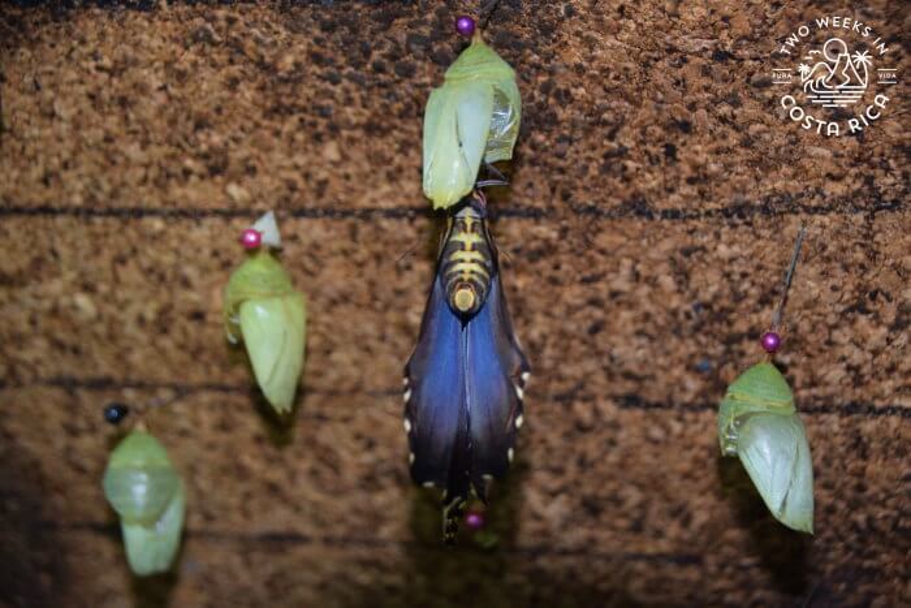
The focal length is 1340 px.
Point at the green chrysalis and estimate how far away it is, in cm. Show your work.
Location: (268, 319)
Opposite edges: (255, 225), (281, 413)
Apparent size = √((281 - 255)² + (413 - 225)²) = 190 px
Real size ≈ 3.8 cm
Depth = focal length · real size / apparent size = 1340 · 3.8 / 190 = 26.8 cm
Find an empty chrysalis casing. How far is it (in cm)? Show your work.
Location: (469, 123)
Opposite edges: (439, 207), (493, 52)
Apparent size = √((493 - 439)² + (207 - 52)²) = 164 px
Real size ≈ 3.1 cm
Depth = focal length · real size / apparent size = 1340 · 3.1 / 164 = 25.3 cm
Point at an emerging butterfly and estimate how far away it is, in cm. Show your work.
Location: (463, 370)
Opposite edges: (450, 542), (476, 190)
Apparent size = √((476 - 450)² + (542 - 190)²) = 353 px
Real size ≈ 6.7 cm
Depth = focal length · real size / apparent size = 1340 · 6.7 / 353 = 25.4 cm
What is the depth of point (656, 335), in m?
0.287
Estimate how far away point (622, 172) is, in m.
0.279
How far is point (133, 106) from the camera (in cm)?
28.3
